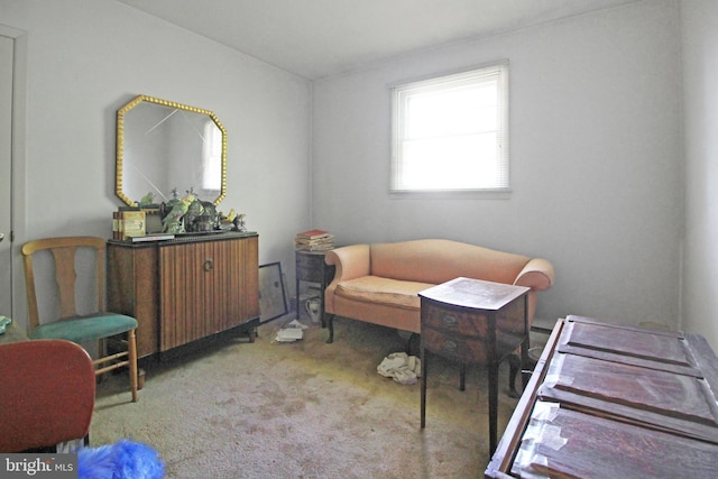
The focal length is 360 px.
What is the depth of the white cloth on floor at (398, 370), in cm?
257.0
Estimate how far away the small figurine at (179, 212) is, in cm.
270.5
